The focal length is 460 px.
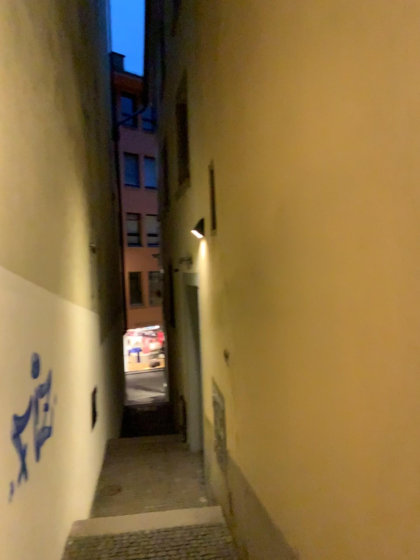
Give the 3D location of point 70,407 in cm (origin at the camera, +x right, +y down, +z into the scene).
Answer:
(-113, 108, 374)

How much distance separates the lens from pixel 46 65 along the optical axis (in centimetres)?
307

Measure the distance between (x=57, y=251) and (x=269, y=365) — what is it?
1.85m

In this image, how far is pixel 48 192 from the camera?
10.6 feet

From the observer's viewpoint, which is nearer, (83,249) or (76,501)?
(76,501)

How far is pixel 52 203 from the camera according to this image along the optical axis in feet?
10.9

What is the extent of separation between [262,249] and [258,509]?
5.42 feet

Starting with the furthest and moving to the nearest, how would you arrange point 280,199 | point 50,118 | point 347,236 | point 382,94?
1. point 50,118
2. point 280,199
3. point 347,236
4. point 382,94

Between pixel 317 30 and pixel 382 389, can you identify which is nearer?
pixel 382 389

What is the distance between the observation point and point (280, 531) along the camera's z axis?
7.09 feet

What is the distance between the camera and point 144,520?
4074 mm

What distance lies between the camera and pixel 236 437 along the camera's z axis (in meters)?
3.25

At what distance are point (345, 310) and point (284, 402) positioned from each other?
0.87 m

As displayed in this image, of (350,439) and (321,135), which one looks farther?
(321,135)

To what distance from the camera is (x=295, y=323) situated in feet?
6.32

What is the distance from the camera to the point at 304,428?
1.85 meters

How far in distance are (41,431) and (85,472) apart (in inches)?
72.4

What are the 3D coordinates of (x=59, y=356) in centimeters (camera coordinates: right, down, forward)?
(-108, 60, 333)

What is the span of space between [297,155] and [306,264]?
0.43m

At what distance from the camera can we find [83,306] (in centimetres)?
460

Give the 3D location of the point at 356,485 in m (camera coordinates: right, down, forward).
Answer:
(0.45, 0.64, 1.40)

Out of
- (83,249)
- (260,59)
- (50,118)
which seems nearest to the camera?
(260,59)

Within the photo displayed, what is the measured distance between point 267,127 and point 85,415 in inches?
129
